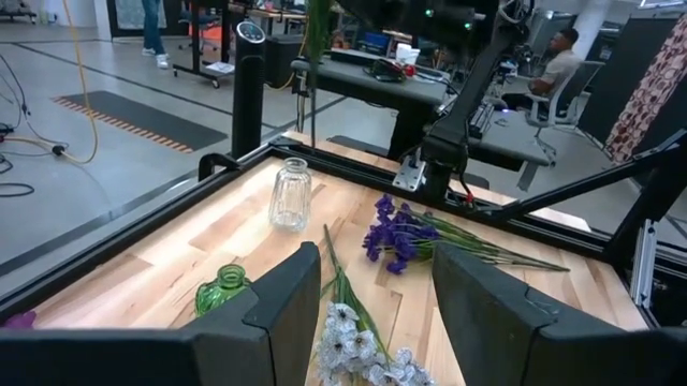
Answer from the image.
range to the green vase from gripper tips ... 28.5 centimeters
